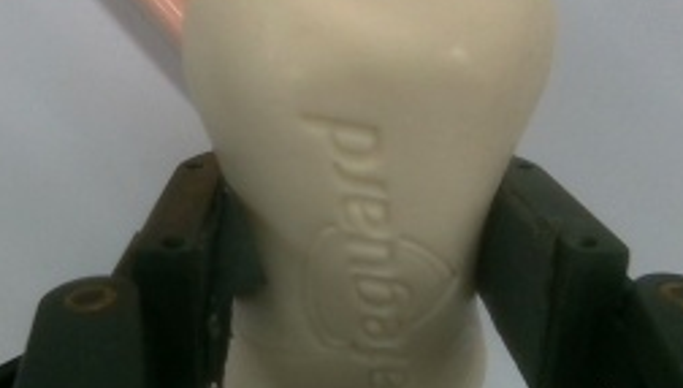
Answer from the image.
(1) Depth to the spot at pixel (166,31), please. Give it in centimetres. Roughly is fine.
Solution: The depth is 14 cm.
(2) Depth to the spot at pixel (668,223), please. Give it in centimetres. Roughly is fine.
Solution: The depth is 19 cm.
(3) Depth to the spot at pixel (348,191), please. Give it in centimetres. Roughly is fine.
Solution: The depth is 8 cm.
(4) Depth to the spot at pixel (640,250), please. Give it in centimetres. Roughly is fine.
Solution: The depth is 19 cm.
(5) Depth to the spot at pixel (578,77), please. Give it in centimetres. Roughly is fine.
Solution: The depth is 18 cm.
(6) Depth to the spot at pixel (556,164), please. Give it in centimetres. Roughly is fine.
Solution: The depth is 18 cm.
